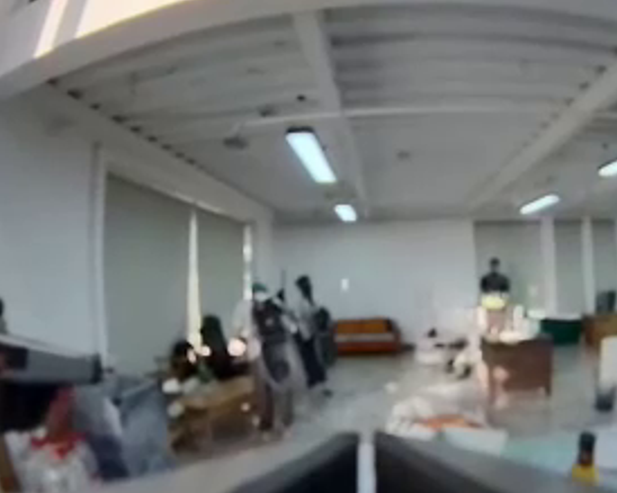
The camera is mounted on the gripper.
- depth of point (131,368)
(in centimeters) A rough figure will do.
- roughly 317 cm
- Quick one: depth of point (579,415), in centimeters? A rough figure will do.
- roughly 250 cm
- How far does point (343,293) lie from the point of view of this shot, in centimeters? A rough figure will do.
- roughly 562 cm
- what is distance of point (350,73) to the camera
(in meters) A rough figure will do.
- roughly 2.21 m
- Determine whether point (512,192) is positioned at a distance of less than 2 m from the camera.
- no
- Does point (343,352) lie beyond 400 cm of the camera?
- yes
